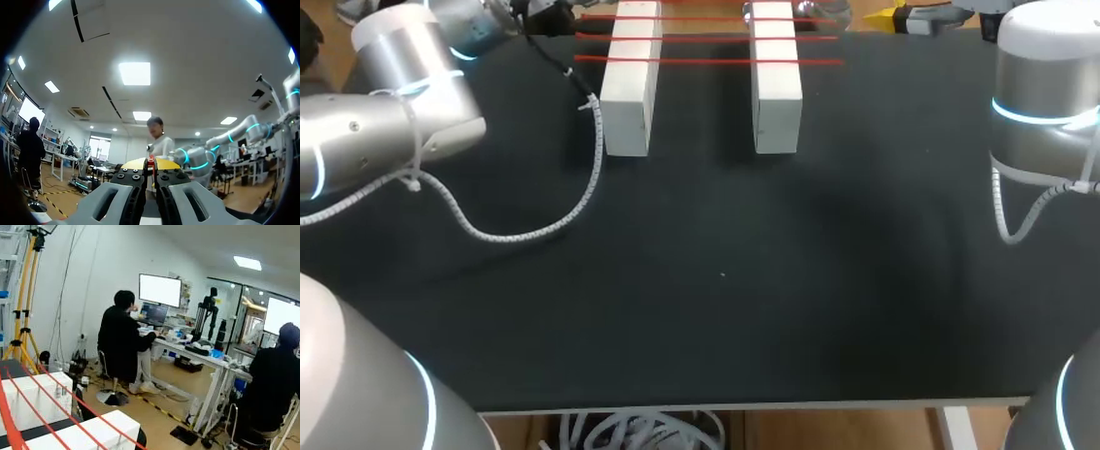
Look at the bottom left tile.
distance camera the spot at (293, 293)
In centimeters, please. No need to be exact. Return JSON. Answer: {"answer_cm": 453}
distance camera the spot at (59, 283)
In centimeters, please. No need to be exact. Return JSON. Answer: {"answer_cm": 250}
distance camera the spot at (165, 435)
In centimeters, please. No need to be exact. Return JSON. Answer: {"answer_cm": 170}
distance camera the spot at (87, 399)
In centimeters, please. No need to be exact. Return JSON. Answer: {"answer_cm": 204}
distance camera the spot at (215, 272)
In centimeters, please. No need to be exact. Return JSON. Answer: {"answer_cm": 560}
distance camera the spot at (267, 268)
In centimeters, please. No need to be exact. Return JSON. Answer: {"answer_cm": 385}
